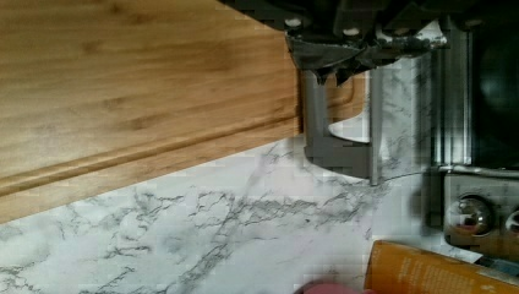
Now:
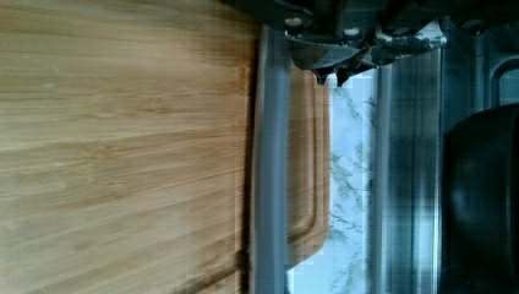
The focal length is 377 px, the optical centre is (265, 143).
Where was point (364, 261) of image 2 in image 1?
[412, 137]
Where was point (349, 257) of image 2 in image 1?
[398, 132]
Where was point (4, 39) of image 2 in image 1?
out of view
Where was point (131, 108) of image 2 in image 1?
[226, 21]
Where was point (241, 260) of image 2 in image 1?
[298, 110]
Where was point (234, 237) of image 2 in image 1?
[293, 97]
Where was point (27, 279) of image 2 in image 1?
[190, 101]
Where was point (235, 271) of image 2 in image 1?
[295, 116]
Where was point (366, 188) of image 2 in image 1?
[412, 81]
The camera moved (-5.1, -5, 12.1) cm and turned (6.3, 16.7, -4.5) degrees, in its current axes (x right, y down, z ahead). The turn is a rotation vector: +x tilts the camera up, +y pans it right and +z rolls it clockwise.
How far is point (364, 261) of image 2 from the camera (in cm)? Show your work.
Match in image 1: (412, 137)
Lens distortion: small
Without the rotation = (412, 137) rotated by (-6.3, -16.7, 4.5) degrees = (294, 185)
Shift in y = 185 - 261 = -76 px
Pixels from centre = 185 - 143 = 42 px
Depth = (focal length * move down - pixels from centre * move ahead) / shift = (377 * (-5) - 42 * 12.1) / (-76) = (-1885 - 508.2) / (-76) = -2393.2 / (-76) = 31.5 cm
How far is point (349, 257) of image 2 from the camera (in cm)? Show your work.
Match in image 1: (398, 132)
Lens distortion: small
Without the rotation = (398, 132) rotated by (-6.3, -16.7, 4.5) degrees = (282, 179)
Shift in y = 179 - 257 = -78 px
Pixels from centre = 179 - 143 = 36 px
Depth = (focal length * move down - pixels from centre * move ahead) / shift = (377 * (-5) - 36 * 12.1) / (-78) = (-1885 - 435.6) / (-78) = -2320.6 / (-78) = 29.8 cm
